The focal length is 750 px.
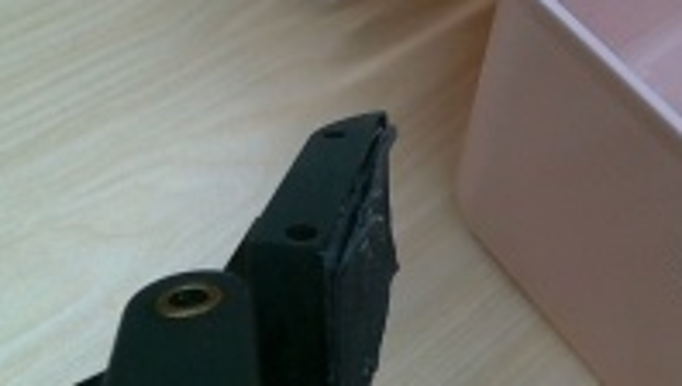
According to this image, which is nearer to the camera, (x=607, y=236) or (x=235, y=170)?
(x=607, y=236)

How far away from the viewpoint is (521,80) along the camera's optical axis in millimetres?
167

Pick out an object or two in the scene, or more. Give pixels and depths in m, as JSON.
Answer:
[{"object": "box wall", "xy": [580, 191], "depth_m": 0.174}]

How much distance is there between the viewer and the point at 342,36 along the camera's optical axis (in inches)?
11.51

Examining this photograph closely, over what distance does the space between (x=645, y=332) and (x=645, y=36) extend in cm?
14.4

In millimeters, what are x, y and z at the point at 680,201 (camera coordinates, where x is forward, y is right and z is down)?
(141, 68, 2)

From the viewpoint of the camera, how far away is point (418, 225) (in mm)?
257

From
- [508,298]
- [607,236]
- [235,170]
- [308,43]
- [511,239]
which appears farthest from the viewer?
[308,43]

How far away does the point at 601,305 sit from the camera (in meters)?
0.199

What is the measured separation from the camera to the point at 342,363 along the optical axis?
0.259 feet

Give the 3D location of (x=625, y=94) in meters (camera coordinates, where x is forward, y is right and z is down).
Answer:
(0.137, 0.055, -0.019)

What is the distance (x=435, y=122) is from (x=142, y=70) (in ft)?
0.353

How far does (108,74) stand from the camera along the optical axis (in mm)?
284

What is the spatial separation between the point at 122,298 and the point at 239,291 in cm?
18.4

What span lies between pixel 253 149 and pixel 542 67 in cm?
13.6

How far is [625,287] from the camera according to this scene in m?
0.182

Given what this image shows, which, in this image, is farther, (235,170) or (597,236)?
(235,170)

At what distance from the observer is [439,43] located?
11.49 inches
